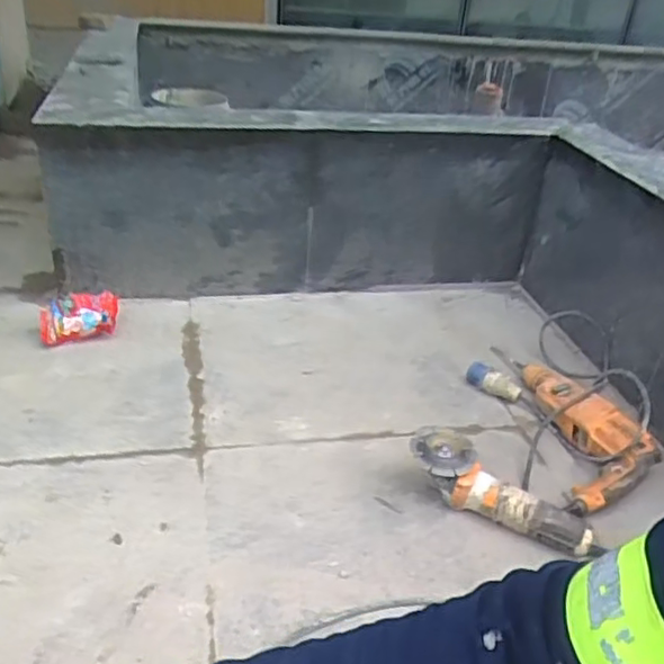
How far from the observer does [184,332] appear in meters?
1.54

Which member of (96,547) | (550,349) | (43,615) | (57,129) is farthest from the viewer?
(550,349)

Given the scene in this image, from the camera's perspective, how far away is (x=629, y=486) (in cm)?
114.9

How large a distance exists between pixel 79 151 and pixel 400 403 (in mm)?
856

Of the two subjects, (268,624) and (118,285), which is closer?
(268,624)

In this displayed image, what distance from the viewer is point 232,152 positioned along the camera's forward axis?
1.59 meters

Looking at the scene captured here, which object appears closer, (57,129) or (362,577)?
(362,577)

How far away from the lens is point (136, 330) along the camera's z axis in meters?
1.52

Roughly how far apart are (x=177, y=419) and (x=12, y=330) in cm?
50.4

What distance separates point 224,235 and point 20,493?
0.78 meters

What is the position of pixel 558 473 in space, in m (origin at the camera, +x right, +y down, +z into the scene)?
(0.416, 0.259, 1.264)

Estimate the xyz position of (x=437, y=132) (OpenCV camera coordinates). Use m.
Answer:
(0.253, -0.480, 1.652)

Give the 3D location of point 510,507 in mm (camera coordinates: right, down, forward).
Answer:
(281, 275, 1082)

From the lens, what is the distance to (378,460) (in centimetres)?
122.9

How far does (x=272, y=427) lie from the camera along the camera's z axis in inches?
51.19

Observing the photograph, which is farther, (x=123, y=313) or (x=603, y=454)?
(x=123, y=313)

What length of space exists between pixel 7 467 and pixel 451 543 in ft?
2.43

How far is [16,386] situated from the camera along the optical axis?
1.35m

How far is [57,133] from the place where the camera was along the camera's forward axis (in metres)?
1.43

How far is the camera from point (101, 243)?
1.59 metres

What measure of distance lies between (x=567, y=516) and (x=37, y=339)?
1128mm

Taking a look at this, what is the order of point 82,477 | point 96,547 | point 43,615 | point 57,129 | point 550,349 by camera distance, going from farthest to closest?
point 550,349 → point 57,129 → point 82,477 → point 96,547 → point 43,615

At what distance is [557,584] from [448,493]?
0.78 metres
